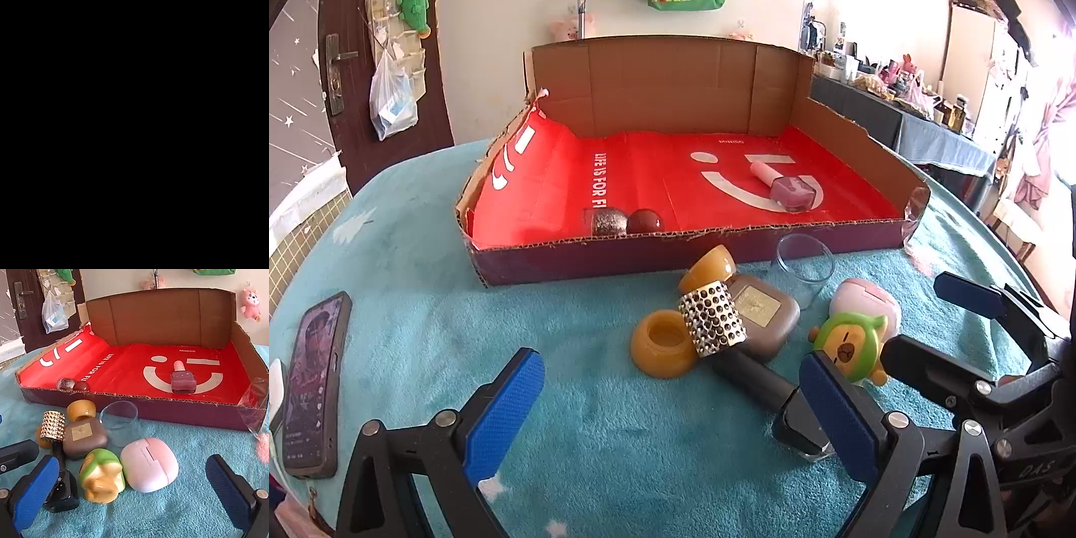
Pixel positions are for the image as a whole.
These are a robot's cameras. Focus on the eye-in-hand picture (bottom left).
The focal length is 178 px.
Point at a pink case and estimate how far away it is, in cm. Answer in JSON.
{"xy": [150, 467], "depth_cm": 13.3}
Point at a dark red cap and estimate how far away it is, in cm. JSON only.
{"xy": [73, 385], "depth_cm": 26.3}
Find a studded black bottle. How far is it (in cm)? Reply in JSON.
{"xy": [55, 435], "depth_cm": 17.2}
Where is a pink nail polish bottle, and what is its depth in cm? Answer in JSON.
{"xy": [182, 380], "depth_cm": 23.0}
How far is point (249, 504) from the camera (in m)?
0.056
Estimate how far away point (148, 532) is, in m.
0.109
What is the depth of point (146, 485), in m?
0.127
